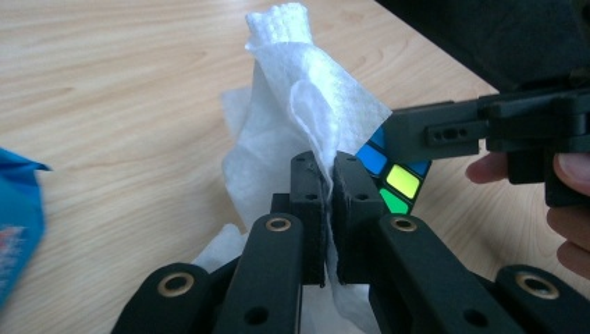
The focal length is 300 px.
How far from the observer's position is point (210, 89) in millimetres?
221

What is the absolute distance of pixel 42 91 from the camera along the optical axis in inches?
7.06

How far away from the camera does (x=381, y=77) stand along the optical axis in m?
0.302

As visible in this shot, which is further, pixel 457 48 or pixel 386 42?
pixel 457 48

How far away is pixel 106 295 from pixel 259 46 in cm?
12.1

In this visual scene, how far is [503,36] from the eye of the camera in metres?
0.951

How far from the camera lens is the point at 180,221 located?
0.157 m

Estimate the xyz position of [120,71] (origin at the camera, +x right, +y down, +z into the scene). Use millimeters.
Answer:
(-120, -66, 206)

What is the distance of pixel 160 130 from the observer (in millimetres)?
187

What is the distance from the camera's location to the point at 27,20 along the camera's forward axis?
0.209 meters

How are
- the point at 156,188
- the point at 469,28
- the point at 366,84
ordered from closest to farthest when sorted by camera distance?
the point at 156,188 → the point at 366,84 → the point at 469,28

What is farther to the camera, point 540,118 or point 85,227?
point 85,227

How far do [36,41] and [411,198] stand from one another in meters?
0.254

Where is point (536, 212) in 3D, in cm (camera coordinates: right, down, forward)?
(19.9, 3.7, 24.7)

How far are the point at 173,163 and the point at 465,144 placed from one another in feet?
0.502

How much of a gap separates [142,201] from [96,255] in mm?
33

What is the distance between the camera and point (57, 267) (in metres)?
0.129
